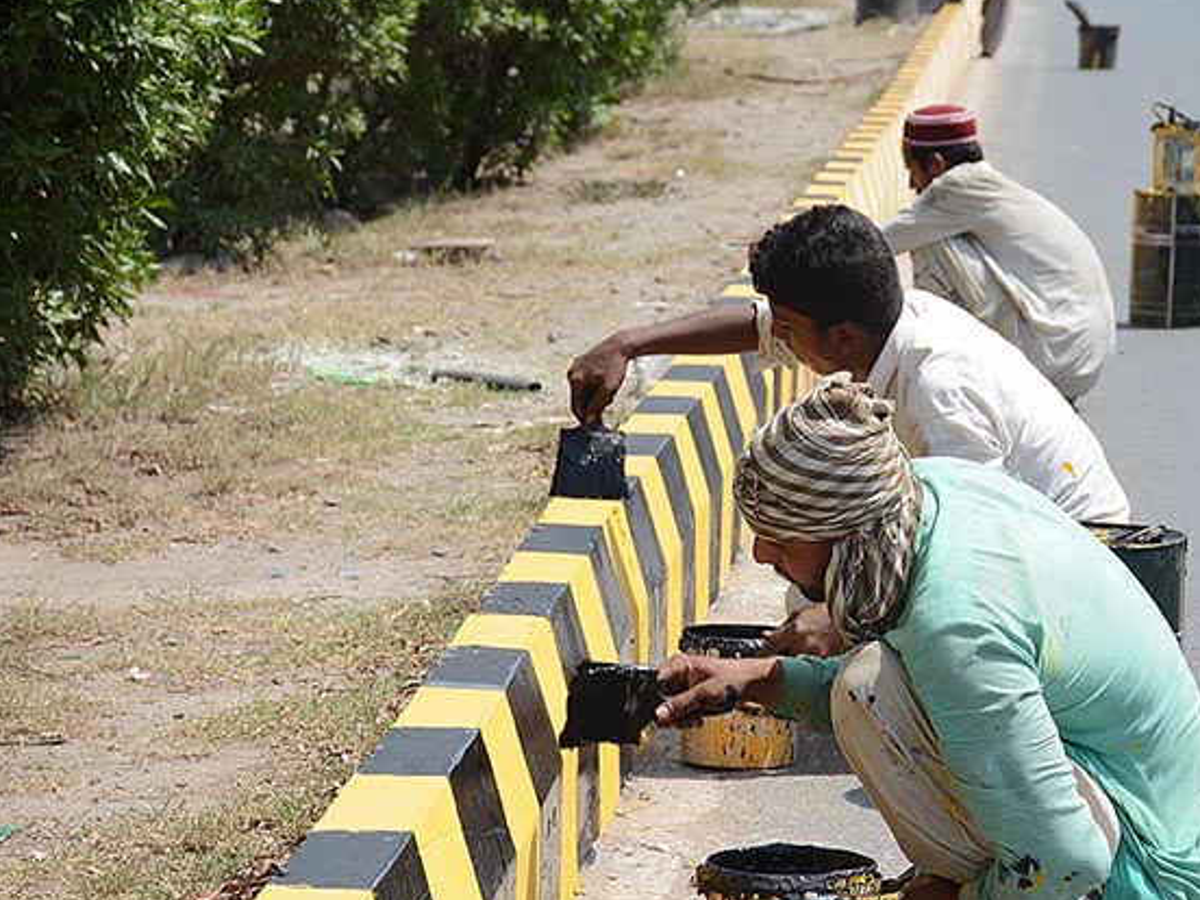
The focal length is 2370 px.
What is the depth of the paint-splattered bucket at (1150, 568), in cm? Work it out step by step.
Opposite edges: (1089, 523), (1182, 636)
Real size ~ 33.6 cm
Size in pixels = sqrt((1182 - 1089)**2 + (636 - 523)**2) = 146 px
Depth = focal length * real size / size in pixels = 2370 * 33.6 / 146 = 545.4 cm
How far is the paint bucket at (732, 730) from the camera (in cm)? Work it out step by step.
Opposite edges: (737, 622), (737, 771)
Real size ~ 35.8 cm
Size in pixels = 771 - 622 = 149 px
Depth = focal length * real size / size in pixels = 2370 * 35.8 / 149 = 569.4 cm
